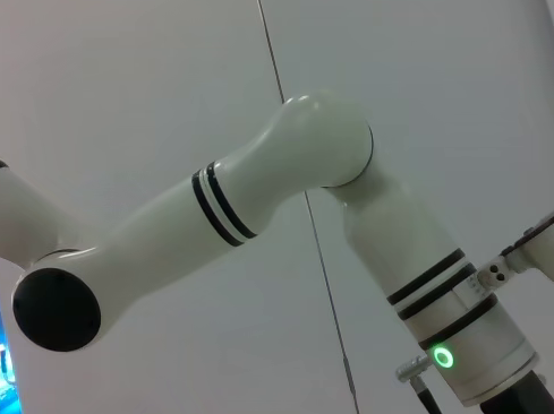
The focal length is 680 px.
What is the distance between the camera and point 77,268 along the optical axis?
44.5cm

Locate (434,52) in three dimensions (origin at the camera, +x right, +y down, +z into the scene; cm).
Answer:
(19.9, -19.5, 86.8)

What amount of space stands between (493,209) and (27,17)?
61.5cm

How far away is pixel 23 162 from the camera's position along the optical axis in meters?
0.833

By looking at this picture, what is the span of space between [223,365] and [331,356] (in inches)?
5.08

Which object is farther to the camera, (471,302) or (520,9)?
(520,9)

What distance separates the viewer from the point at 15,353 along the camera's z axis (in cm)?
81.0

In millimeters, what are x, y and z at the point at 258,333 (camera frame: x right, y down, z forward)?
(-22, 152, 820)

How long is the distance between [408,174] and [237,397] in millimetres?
342

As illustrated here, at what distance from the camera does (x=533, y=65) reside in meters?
0.872

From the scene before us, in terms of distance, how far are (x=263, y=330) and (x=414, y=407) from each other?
204 mm

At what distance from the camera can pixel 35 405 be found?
804 mm

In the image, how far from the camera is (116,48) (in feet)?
2.796

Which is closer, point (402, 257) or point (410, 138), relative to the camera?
point (402, 257)

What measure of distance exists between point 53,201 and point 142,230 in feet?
1.363

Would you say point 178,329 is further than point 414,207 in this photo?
Yes

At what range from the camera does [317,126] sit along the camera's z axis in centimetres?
42.8

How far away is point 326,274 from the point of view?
0.830 m

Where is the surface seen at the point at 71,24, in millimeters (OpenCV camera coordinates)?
(-247, -221, 855)

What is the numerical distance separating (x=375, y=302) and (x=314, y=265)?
8.8 centimetres

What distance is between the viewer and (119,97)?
845 millimetres
